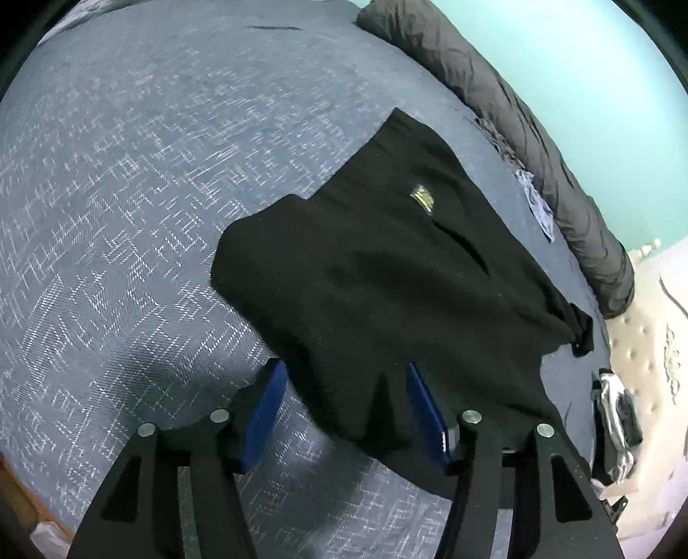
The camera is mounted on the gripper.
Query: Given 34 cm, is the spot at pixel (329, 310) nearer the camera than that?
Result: yes
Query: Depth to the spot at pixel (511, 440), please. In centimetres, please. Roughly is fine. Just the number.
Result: 6
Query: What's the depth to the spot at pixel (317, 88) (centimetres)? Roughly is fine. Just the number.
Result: 24
